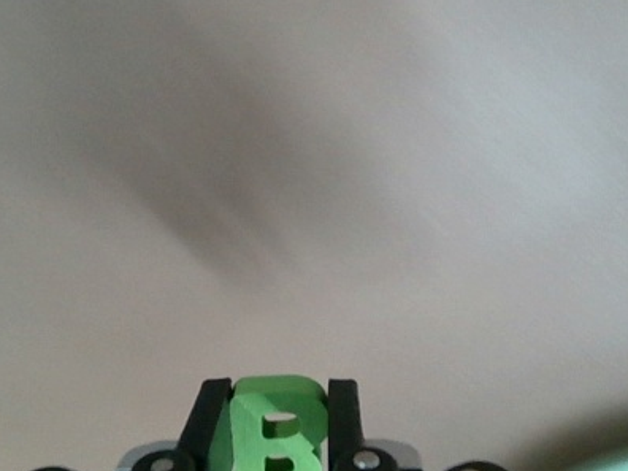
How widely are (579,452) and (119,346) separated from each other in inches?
8.08

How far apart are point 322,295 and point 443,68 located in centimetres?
10.2

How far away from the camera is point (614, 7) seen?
209 millimetres

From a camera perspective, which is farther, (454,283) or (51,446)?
(51,446)

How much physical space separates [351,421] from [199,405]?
0.118 feet

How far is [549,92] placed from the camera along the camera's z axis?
0.221 m

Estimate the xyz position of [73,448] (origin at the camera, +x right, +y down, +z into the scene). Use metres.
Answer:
(-0.112, 0.098, 0.292)

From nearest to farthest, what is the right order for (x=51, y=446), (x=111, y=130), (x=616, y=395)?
(x=111, y=130), (x=616, y=395), (x=51, y=446)

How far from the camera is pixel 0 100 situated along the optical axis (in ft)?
0.781

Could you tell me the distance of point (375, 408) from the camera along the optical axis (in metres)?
0.273

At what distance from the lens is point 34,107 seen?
238mm

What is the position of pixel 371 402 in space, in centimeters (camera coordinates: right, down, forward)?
(2.5, 7.2, 27.2)

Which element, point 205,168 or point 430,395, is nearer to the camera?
point 205,168

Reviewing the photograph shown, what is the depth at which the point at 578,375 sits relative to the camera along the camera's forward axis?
0.259m

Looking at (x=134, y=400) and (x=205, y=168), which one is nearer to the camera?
(x=205, y=168)

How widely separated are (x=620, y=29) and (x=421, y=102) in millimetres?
75

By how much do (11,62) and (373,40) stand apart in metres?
0.139

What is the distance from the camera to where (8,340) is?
0.903 feet

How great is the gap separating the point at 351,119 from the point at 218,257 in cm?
7.9

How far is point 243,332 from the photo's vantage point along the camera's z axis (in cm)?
26.5

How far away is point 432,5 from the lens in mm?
214

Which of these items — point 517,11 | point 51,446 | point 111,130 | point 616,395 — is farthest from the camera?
point 51,446

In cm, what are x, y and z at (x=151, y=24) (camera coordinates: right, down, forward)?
(-6.1, -7.9, 22.4)
